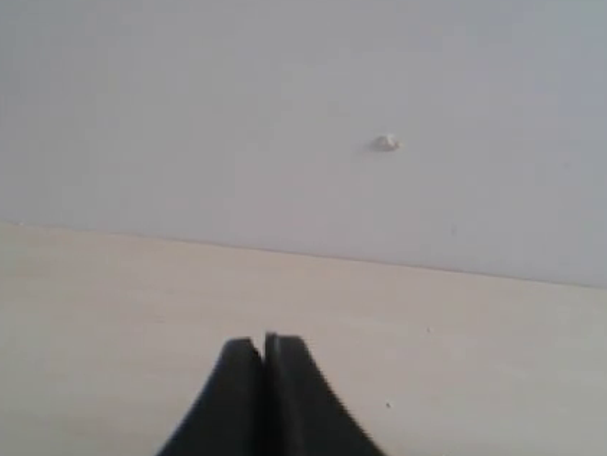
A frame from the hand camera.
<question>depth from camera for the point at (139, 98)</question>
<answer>The point at (139, 98) sits 61.9 centimeters from the camera.</answer>
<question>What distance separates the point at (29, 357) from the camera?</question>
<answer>The distance from the camera to the point at (29, 357) is 48.9 centimeters.</answer>
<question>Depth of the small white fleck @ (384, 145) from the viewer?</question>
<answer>From the viewpoint of this photo, the small white fleck @ (384, 145) is 66.2 centimeters away.</answer>
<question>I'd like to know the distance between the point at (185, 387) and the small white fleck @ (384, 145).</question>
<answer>The real-world distance between the point at (185, 387) and the small white fleck @ (384, 145) is approximately 29.9 centimeters.</answer>
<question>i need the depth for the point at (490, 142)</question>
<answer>The camera is separated from the point at (490, 142) by 67.0 centimeters.</answer>
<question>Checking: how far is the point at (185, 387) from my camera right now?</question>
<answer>In this image, the depth of the point at (185, 387) is roughly 48.8 centimeters.</answer>
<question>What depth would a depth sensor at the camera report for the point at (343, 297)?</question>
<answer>The camera is separated from the point at (343, 297) by 64.3 centimeters.</answer>
